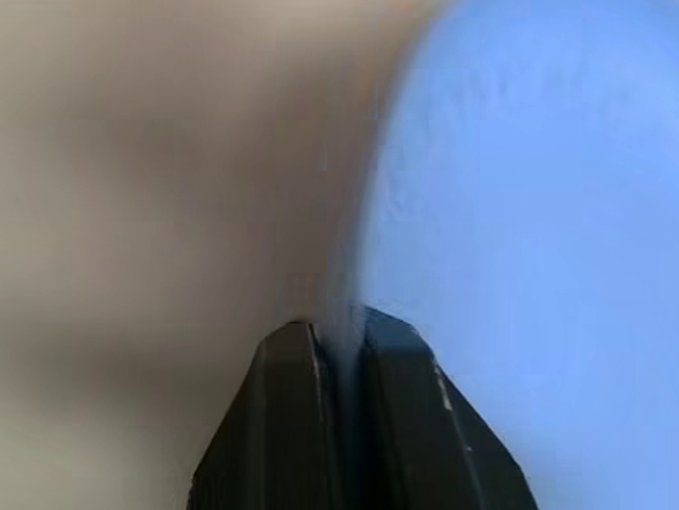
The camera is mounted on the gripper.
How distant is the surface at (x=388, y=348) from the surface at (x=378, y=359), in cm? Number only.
0.3
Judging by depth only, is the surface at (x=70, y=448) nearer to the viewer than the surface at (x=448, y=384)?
No.
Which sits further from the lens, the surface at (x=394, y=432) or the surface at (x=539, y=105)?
surface at (x=539, y=105)
